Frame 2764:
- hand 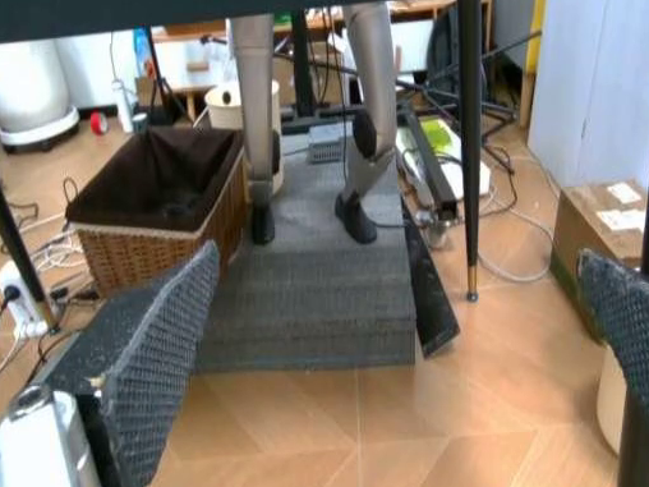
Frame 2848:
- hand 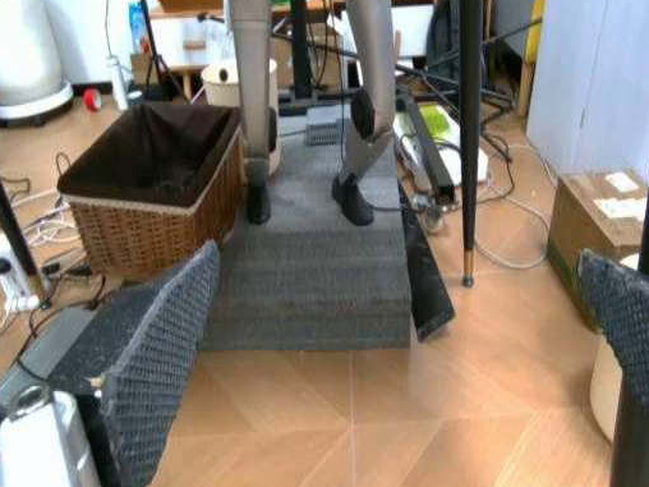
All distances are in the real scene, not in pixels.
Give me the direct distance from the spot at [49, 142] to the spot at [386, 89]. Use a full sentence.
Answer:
The segment joining the spot at [49, 142] and the spot at [386, 89] has a length of 2.18 m.
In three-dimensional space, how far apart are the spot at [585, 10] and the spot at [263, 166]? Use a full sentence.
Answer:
The Euclidean distance from the spot at [585, 10] to the spot at [263, 166] measures 1.21 m.
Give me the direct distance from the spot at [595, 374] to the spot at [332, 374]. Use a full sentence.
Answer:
A straight line from the spot at [595, 374] to the spot at [332, 374] would be 0.61 m long.
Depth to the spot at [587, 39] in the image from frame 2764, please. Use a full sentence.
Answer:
From the lens, the spot at [587, 39] in the image from frame 2764 is about 1.43 m away.
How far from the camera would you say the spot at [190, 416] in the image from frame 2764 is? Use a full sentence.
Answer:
The range from the camera to the spot at [190, 416] in the image from frame 2764 is 1.05 m.
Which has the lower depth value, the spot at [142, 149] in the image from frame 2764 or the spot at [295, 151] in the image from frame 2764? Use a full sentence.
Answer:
Comparing the spot at [142, 149] in the image from frame 2764 and the spot at [295, 151] in the image from frame 2764, the smaller distance from the camera belongs to the spot at [142, 149] in the image from frame 2764.
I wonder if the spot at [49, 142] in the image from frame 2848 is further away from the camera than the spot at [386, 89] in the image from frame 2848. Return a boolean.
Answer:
True
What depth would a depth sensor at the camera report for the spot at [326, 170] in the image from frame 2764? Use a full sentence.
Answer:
The scene depth at the spot at [326, 170] in the image from frame 2764 is 1.68 m.
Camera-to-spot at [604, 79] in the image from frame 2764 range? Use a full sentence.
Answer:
The spot at [604, 79] in the image from frame 2764 lies at roughly 1.33 m from the camera.
